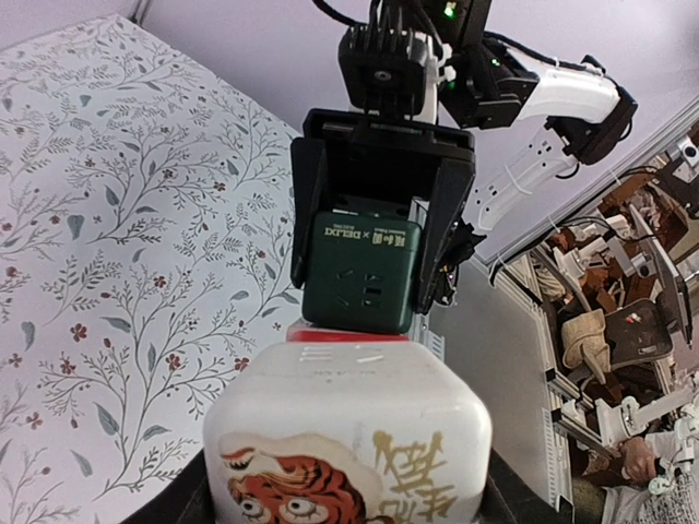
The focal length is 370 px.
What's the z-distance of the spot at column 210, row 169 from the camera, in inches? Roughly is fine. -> 20 inches.
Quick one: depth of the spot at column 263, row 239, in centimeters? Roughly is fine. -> 49 centimeters.
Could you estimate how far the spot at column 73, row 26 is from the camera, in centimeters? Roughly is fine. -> 47 centimeters.
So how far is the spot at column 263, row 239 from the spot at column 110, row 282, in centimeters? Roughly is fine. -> 21 centimeters.
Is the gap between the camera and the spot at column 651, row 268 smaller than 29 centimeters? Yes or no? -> No.
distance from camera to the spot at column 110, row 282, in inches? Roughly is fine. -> 13 inches.
